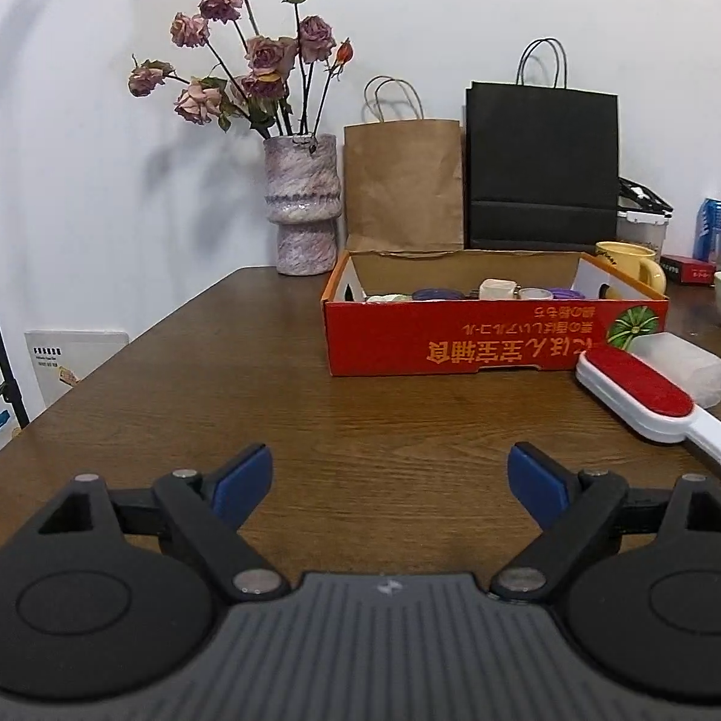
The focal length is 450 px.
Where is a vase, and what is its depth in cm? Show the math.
Location: (304, 203)
Edges: (267, 207), (341, 203)
Apparent size = sqrt((341 - 267)^2 + (207 - 203)^2) = 74 px
True size ≈ 12.4 cm
Distance = focal length * true size / apparent size = 450 * 12.4 / 74 = 75.4 cm
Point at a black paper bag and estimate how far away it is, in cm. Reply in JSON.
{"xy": [543, 149], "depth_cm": 65.0}
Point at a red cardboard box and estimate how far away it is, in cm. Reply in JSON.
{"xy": [429, 337], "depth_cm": 38.5}
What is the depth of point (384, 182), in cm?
74.1
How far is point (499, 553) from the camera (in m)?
0.212
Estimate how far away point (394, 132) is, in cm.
71.6
